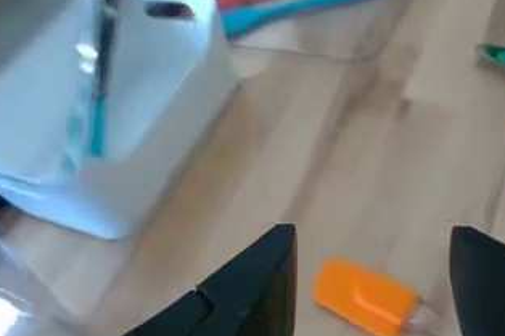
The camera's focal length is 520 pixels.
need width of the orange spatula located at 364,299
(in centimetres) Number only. 3.4
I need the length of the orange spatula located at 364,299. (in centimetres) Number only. 7.7
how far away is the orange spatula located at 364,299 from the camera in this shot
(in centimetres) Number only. 29.7
